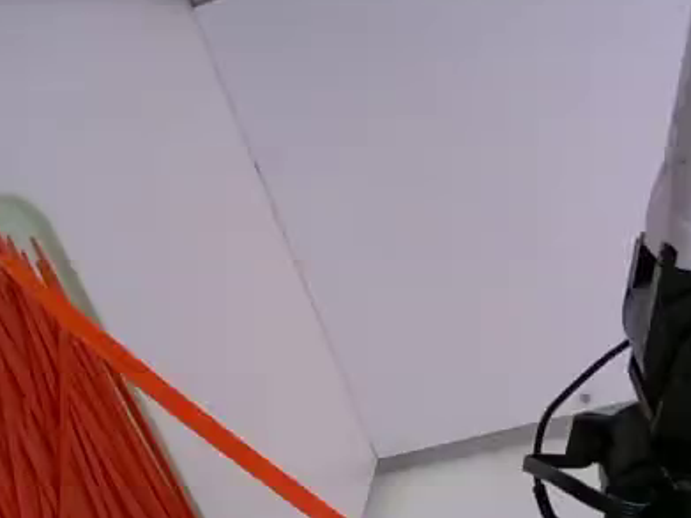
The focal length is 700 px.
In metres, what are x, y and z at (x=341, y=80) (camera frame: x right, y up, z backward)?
(-0.002, 0.199, -0.804)

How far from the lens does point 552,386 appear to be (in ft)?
2.88

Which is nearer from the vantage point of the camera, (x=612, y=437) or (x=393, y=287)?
(x=612, y=437)

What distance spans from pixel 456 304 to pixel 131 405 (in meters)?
0.47

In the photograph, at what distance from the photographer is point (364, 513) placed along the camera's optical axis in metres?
0.89

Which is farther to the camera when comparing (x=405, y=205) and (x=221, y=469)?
(x=405, y=205)

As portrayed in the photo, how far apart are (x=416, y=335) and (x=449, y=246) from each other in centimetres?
12.7

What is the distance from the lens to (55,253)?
1.561 ft

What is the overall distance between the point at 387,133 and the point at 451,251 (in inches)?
6.28

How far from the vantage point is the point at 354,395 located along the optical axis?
0.93 meters

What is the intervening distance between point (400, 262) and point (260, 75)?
0.27 meters

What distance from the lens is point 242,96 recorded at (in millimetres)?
830

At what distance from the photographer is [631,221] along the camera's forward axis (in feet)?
2.59

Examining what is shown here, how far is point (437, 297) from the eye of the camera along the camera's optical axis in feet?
2.85

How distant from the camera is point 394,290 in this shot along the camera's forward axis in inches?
34.39

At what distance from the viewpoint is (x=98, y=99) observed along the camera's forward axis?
583 mm

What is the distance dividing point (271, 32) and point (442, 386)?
478 mm

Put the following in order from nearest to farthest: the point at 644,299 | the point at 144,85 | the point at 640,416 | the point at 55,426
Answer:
the point at 644,299 < the point at 640,416 < the point at 55,426 < the point at 144,85

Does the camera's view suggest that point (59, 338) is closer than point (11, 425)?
No

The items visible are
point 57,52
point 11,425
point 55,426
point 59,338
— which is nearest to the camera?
point 11,425

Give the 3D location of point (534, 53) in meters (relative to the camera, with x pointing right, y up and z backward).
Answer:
(0.206, 0.222, -0.755)

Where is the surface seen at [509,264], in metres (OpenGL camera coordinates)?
(0.201, -0.006, -0.835)

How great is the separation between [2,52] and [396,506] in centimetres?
66.8
